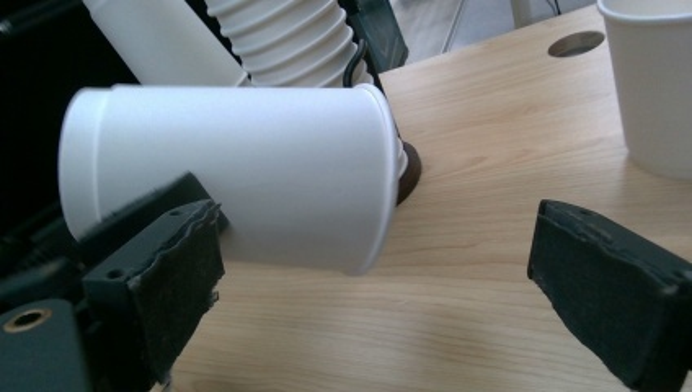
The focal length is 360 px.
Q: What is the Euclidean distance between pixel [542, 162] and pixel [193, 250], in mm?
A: Estimated: 275 millimetres.
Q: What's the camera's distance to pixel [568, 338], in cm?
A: The depth is 18.2 centimetres.
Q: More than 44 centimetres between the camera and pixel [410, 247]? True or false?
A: False.
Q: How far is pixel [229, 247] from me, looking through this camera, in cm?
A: 14.3 centimetres from the camera.
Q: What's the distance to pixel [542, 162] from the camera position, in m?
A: It's 0.275 metres away.
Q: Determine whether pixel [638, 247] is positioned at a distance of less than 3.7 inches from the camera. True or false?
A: True.
